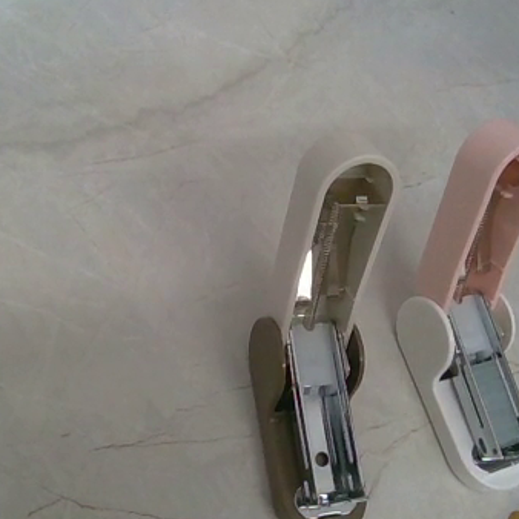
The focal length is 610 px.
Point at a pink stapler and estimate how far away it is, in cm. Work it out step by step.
Location: (455, 329)
Opposite edges: (460, 477), (483, 126)
Apparent size = sqrt((483 - 460)^2 + (477 - 126)^2) = 352 px
Physical size ≈ 10.7 cm
Distance = focal length * physical size / apparent size = 610 * 10.7 / 352 = 18.5 cm
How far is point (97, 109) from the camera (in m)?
0.217
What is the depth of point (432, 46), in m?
0.267
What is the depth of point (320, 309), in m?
0.173
